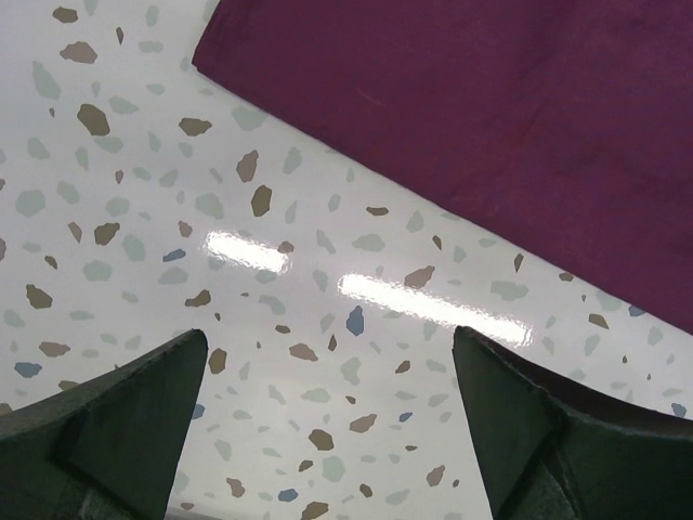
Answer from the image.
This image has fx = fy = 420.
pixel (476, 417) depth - 12 centimeters.
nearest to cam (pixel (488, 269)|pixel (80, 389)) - Pixel (80, 389).
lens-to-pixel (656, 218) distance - 27 centimeters.
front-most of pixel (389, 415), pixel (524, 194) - Pixel (524, 194).
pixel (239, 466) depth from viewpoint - 32 centimeters.
